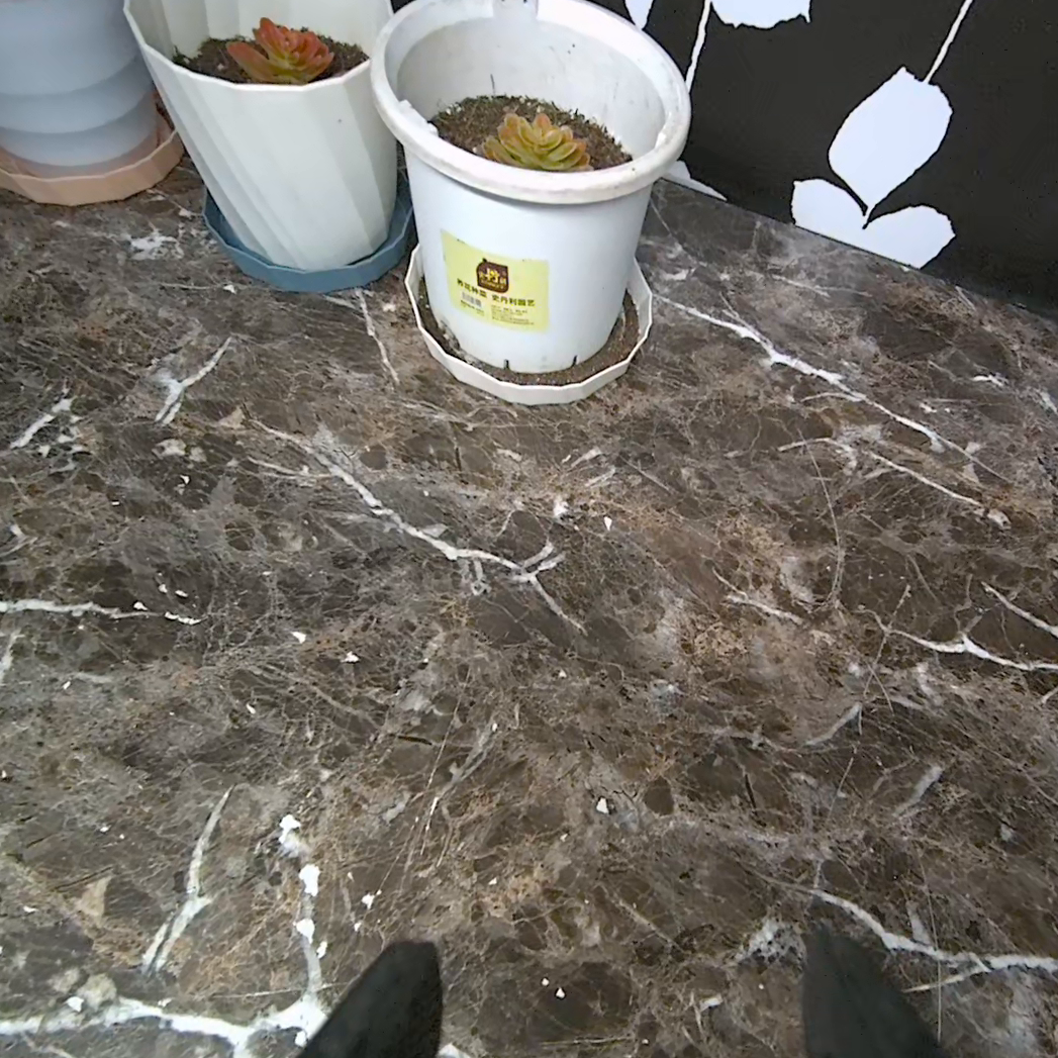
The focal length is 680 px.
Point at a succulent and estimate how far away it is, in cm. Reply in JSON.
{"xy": [538, 143], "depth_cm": 38.0}
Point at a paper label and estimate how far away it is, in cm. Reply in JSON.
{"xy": [497, 287], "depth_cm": 39.2}
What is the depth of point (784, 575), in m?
0.424
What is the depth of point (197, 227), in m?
0.466
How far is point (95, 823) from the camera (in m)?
0.304
